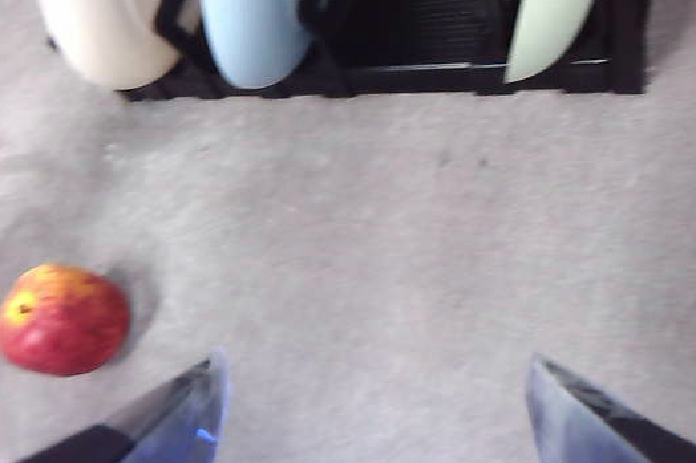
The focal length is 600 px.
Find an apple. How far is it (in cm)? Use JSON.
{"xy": [63, 321], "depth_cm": 37.3}
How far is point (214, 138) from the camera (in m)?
0.45
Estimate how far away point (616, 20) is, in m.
0.27
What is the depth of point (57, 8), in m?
0.34
